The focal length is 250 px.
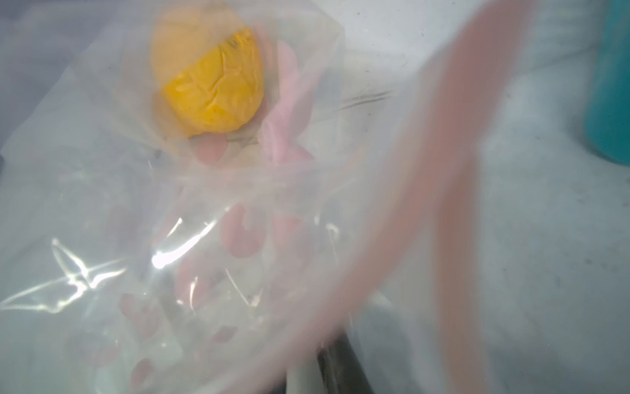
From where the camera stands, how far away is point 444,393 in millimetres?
87

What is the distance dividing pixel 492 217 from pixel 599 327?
42 millimetres

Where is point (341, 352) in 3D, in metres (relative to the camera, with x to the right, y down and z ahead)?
(0.008, 0.043, 0.076)

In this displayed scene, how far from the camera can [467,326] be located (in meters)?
0.09

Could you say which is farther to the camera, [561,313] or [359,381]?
[561,313]

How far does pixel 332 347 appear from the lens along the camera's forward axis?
0.258ft

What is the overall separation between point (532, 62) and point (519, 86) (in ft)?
0.04

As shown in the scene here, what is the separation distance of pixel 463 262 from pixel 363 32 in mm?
145

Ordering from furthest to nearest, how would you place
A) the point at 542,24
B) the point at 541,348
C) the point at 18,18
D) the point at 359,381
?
the point at 18,18 → the point at 542,24 → the point at 541,348 → the point at 359,381

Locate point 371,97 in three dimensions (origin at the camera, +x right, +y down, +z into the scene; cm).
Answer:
(3.1, -5.2, 14.1)

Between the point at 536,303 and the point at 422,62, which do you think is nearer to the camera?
the point at 536,303

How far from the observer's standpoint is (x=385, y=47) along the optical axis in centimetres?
15.7

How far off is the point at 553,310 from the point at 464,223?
37 mm

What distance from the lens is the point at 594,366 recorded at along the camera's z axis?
8.4cm

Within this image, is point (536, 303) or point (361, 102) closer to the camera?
point (536, 303)

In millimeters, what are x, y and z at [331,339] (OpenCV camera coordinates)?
(5, 41, 79)

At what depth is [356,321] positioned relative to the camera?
0.339 feet

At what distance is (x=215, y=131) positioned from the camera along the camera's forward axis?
14.2 centimetres

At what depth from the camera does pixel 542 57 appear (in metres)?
0.12

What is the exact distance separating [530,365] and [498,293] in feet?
0.07

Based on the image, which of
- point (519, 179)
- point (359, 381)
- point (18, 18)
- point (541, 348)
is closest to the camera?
point (359, 381)

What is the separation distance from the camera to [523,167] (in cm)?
11.0
